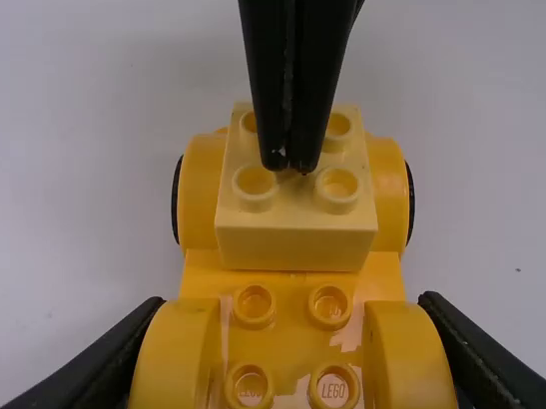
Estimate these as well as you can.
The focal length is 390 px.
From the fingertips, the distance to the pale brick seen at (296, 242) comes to 25 millimeters.
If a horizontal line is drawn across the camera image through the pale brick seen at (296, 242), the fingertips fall below it.
